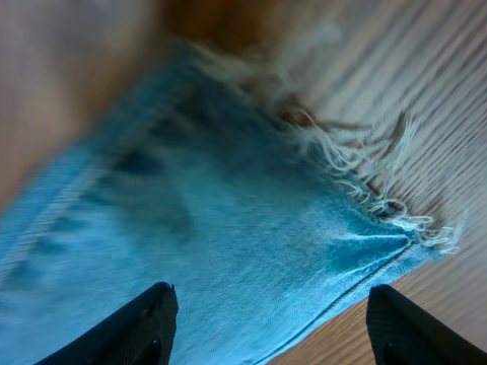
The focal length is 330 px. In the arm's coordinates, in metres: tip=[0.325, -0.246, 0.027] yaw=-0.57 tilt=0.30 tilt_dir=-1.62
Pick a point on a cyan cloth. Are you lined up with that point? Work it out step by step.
Cyan cloth: at (185, 202)
Spot straight below the gripper: (257, 221)
Gap right in the picture ≈ -0.025 m
Gap up in the picture ≈ 0.013 m
Picture right, in the arm's axes = (cos(yaw), sin(yaw)) = (cos(-0.57), sin(-0.57)) = (0.842, -0.540)
Picture up, in the arm's axes = (-sin(yaw), cos(yaw)) = (0.540, 0.842)
Move = gap right * picture right + gap up * picture up = -0.025 * (0.842, -0.540) + 0.013 * (0.540, 0.842) = (-0.014, 0.024) m
New position = tip + move = (0.325, -0.246) + (-0.014, 0.024) = (0.311, -0.222) m
Distance to move = sqrt((-0.014)^2 + 0.024^2) = 0.028 m
Lined up (within 0.02 m)? 0.028 >= 0.02, so no
